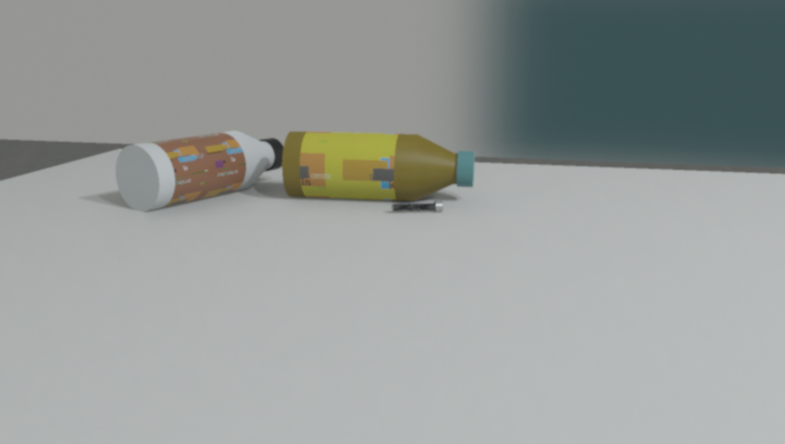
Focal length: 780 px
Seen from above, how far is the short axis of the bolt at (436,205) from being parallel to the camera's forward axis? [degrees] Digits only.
8

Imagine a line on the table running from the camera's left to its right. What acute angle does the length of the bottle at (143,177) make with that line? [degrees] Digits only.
56

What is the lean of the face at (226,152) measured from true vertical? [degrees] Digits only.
31

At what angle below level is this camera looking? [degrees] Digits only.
14

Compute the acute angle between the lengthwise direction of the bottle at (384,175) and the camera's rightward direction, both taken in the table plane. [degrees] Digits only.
8

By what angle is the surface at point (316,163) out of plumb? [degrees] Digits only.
12

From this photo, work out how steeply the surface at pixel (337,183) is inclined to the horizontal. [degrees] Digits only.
66

